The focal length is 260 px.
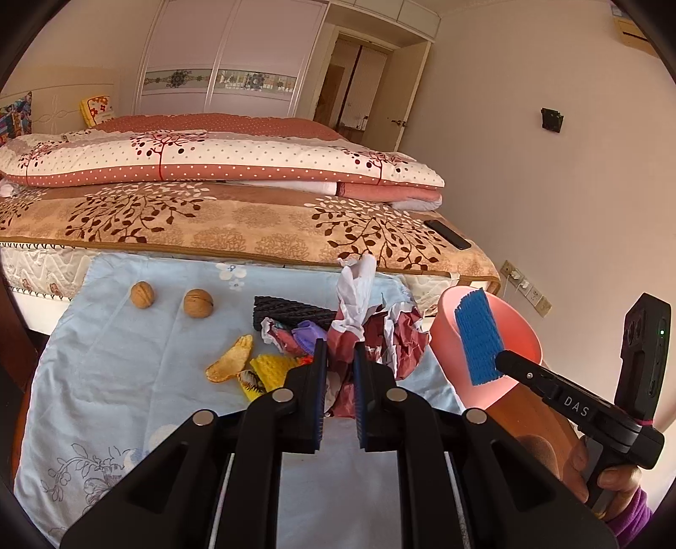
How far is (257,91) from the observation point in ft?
6.285

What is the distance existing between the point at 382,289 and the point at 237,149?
49.8 cm

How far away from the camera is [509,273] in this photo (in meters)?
1.299

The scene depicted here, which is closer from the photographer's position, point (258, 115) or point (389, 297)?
point (389, 297)

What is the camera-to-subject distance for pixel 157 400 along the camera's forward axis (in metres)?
0.184

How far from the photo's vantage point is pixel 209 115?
49.15 inches

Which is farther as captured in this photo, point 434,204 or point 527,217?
point 527,217

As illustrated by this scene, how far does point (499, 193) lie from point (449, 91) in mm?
1142

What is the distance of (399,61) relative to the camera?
224.2cm

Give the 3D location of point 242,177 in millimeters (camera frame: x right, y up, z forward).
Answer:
(-249, 261, 602)

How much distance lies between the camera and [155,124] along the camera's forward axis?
1.017 meters

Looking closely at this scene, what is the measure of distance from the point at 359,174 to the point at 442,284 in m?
0.370

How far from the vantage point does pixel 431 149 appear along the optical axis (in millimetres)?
2013

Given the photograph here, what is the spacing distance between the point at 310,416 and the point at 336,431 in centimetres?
18.0

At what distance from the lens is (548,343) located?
3.351 feet

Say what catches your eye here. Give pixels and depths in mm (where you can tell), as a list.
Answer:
- blue foam net (480, 338)
- bed (211, 220): 468 mm
- pale blue cloth (127, 359): 201 mm
- yellow foam net (273, 370)
- black foam net (292, 315)
- peel (230, 359): 244 mm

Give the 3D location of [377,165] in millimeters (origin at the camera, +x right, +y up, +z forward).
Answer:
(108, 316, 678)

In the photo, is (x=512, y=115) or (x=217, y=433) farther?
(x=512, y=115)
